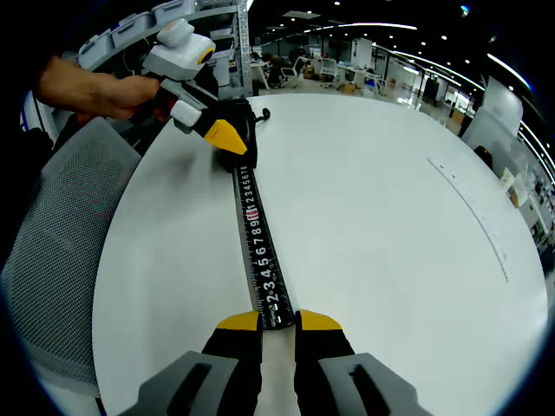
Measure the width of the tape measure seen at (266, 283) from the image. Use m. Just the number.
0.024
